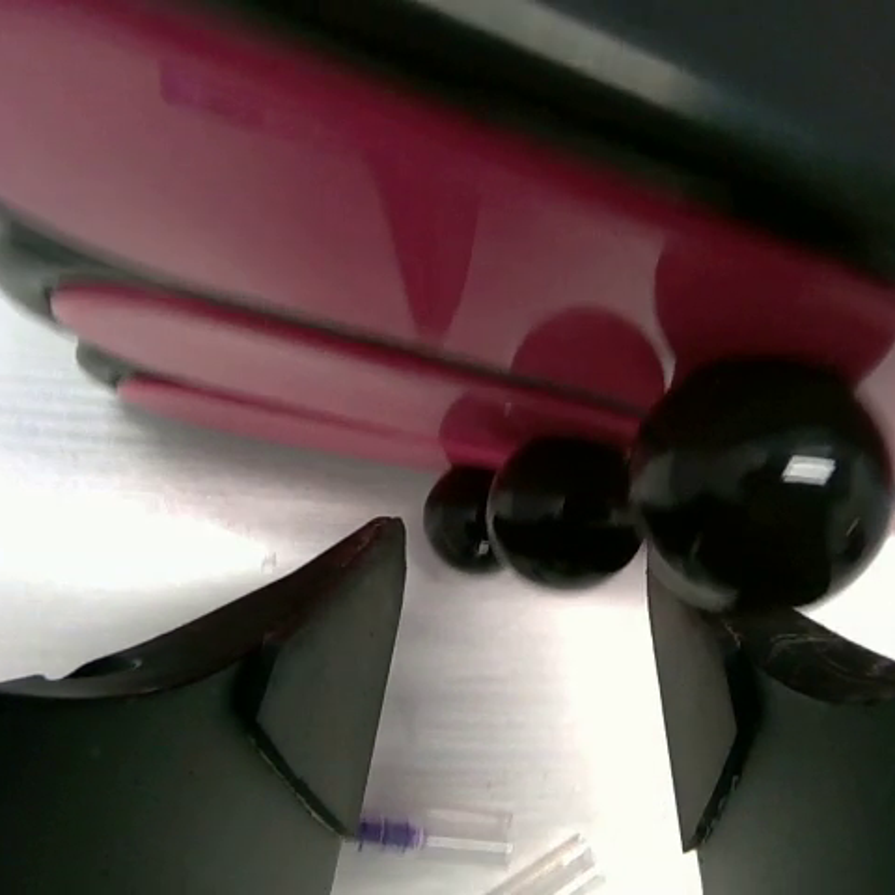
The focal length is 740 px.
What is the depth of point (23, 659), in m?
0.18
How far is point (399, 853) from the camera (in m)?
0.21
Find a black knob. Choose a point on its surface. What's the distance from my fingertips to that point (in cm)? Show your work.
Where the fingertips would meet: pixel (522, 537), depth ≈ 14.9 cm
Black knob: pixel (763, 493), depth ≈ 7.5 cm
Ahead = object depth − fingertip depth = 7.5 − 14.9 = -7.4 cm
Right of the fingertips ≈ 2.7 cm
Down from the fingertips ≈ -1.3 cm
Total distance = √(ahead² + right² + down²) = √((-7.4)² + 2.7² + (-1.3)²) = 8.0 cm
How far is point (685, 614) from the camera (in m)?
0.10
